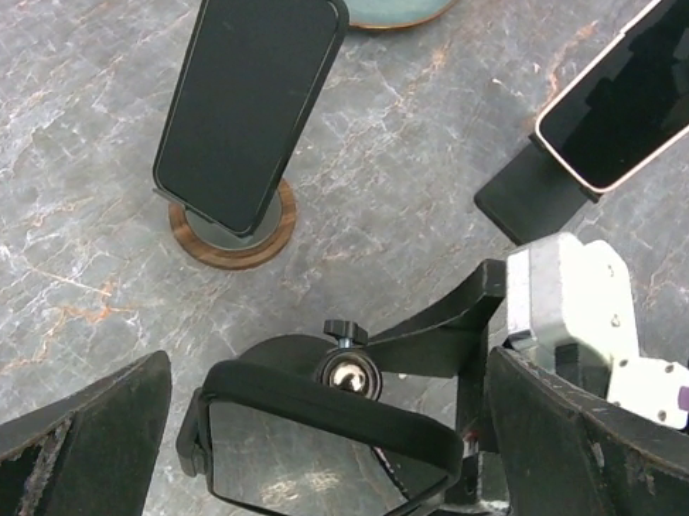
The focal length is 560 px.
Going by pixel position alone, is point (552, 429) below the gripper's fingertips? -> Yes.
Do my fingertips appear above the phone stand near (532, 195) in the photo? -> No.
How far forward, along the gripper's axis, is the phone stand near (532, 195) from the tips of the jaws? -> It's 27.9 cm.
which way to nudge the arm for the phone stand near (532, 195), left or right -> Right, that's it.
